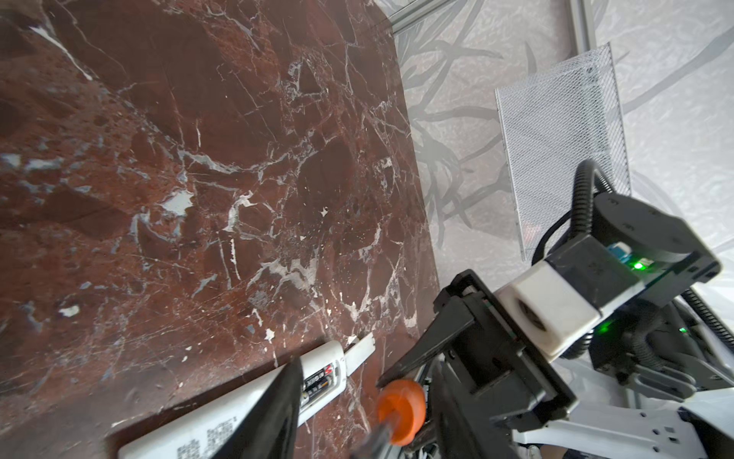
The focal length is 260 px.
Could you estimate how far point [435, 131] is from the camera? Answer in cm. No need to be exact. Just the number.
70

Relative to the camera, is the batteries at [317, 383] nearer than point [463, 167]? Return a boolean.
true

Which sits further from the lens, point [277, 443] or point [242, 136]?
point [242, 136]

